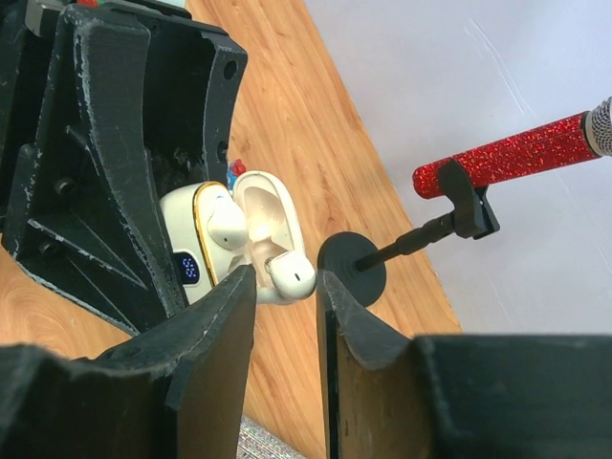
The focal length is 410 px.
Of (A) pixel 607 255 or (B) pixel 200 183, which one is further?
(A) pixel 607 255

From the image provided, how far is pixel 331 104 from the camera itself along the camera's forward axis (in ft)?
2.26

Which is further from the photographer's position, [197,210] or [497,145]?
[497,145]

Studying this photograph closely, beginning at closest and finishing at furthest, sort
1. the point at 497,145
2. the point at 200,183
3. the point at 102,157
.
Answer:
the point at 102,157, the point at 200,183, the point at 497,145

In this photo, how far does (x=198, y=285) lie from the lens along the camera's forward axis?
0.14 metres

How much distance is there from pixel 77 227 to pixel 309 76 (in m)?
0.60

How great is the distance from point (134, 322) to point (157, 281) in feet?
0.09

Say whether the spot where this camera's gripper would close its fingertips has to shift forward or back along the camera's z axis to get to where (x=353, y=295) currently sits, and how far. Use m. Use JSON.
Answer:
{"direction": "forward", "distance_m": 0.406}

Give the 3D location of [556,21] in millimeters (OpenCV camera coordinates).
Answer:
(281, -234, 460)

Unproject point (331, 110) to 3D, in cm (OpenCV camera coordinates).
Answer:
(4.2, -19.9, 68.4)

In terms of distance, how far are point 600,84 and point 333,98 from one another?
1.237 ft

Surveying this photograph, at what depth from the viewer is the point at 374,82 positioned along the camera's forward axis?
67.2cm

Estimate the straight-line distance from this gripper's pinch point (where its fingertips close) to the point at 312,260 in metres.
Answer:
0.41

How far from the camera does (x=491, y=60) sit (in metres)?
0.52

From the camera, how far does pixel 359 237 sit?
595 millimetres

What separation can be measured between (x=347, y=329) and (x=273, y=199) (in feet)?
0.25

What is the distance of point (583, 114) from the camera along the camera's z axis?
320 millimetres

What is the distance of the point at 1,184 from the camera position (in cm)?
14.1

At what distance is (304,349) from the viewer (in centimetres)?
50.8

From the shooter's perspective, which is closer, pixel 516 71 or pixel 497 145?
pixel 497 145

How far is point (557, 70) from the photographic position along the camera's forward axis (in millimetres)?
470

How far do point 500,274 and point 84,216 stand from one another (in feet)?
1.87

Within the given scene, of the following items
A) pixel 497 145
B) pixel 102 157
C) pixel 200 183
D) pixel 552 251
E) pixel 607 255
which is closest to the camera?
pixel 102 157

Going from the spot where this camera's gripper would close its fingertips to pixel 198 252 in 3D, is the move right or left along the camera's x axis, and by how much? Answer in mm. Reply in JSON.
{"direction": "left", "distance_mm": 28}

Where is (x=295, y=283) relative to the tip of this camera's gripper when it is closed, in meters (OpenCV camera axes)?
(0.004, 0.003, 0.006)

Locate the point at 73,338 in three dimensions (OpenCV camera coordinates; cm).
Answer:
(-22.4, 10.5, 38.9)

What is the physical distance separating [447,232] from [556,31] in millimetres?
265
